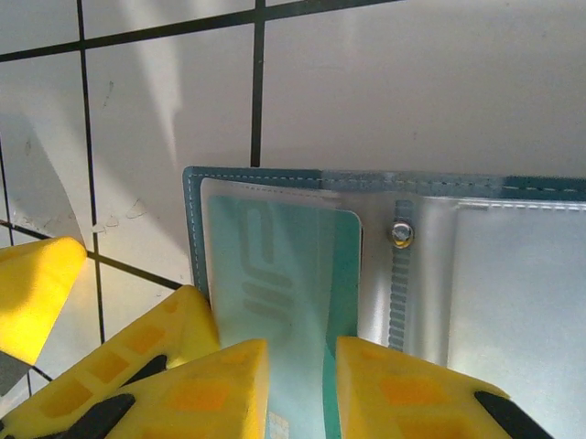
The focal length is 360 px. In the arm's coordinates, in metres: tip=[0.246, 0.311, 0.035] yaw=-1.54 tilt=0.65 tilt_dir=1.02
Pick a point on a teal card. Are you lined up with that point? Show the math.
Teal card: pixel (284, 265)
Where the gripper would land if it went straight down: (321, 340)
Offset right in the picture ~ -0.010 m
Offset up in the picture ~ 0.020 m
Picture right, in the arm's axes = (cos(yaw), sin(yaw)) = (cos(-1.54), sin(-1.54)) = (0.031, -1.000)
Picture up, in the arm's axes = (-sin(yaw), cos(yaw)) = (1.000, 0.031)
Move = offset right * picture right + offset up * picture up = -0.010 * (0.031, -1.000) + 0.020 * (1.000, 0.031) = (0.020, 0.011) m
Goal = tip + move = (0.246, 0.311) + (0.020, 0.011) = (0.266, 0.322) m
Length of the move = sqrt(0.020**2 + 0.011**2) = 0.023 m
Lined up (within 0.02 m)? 0.023 >= 0.02, so no
